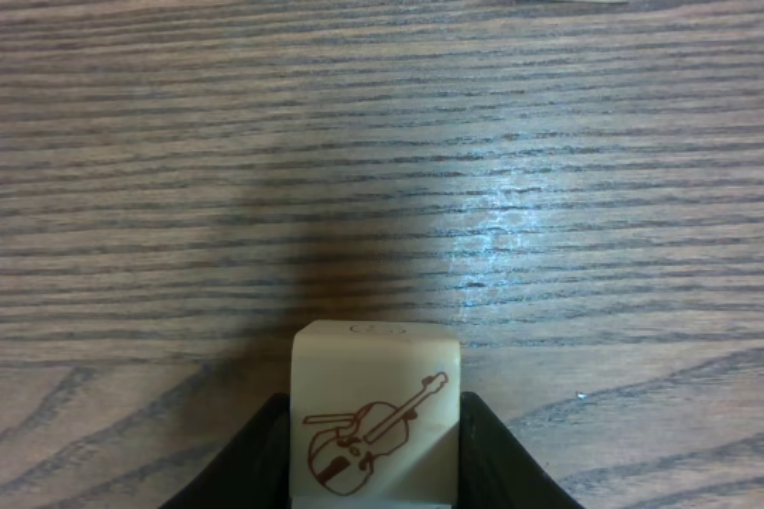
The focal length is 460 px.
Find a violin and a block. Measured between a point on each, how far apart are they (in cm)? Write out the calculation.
Violin: pixel (369, 436), depth ~ 8.2 cm
Block: pixel (375, 368), depth ~ 8.2 cm
Gap in the image plane ~ 1.2 cm
Depth gap = 8.2 - 8.2 = 0.0 cm
Straight-line distance = sqrt(gap in the image plane**2 + depth gap**2) = sqrt(1.2**2 + 0.0**2) = 1.2 cm
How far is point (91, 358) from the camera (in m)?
0.115
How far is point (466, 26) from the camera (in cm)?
11.2
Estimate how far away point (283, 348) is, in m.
0.112
